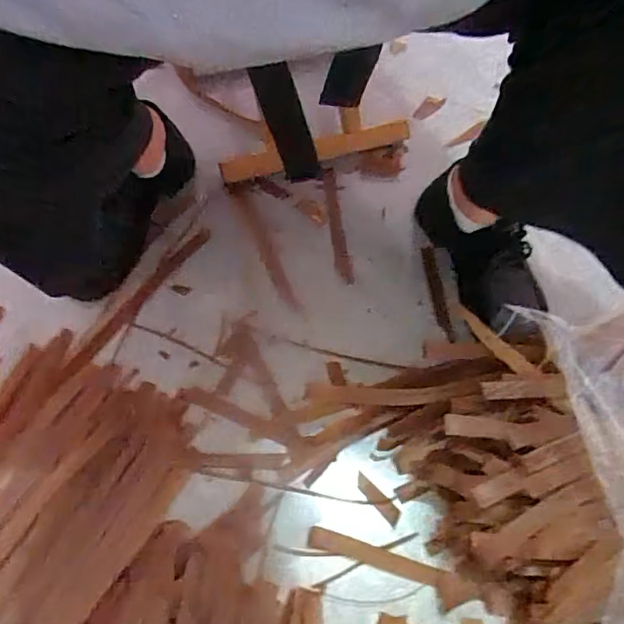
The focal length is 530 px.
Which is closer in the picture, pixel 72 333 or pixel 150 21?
pixel 150 21

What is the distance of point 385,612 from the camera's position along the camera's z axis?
49.4 cm

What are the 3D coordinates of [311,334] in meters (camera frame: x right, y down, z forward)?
(0.000, 0.027, 0.626)

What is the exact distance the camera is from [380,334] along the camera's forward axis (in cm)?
62.1

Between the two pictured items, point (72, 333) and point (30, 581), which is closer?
point (30, 581)

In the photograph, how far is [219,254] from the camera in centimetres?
66.0

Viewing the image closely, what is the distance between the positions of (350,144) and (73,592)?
1.992 ft

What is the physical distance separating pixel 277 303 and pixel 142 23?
41.8 cm

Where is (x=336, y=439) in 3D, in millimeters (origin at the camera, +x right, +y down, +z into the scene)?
(26, 136, 565)

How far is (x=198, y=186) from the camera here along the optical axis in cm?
69.6

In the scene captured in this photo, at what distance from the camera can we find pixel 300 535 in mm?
524

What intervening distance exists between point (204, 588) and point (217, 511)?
6.9 centimetres

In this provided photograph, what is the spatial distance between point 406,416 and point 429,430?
0.027 m

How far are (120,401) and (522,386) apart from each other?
0.418 metres

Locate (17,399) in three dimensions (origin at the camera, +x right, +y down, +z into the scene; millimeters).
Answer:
(-317, 95, 570)

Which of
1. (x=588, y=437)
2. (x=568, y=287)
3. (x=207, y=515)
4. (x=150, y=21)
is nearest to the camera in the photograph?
(x=150, y=21)

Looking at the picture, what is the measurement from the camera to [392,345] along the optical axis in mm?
612

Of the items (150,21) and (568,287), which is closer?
(150,21)

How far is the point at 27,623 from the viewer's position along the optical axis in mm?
453

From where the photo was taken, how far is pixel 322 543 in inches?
20.57

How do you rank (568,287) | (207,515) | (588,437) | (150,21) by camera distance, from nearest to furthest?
(150,21), (588,437), (207,515), (568,287)

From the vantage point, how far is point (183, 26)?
9.96 inches

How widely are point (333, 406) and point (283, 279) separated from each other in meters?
0.173
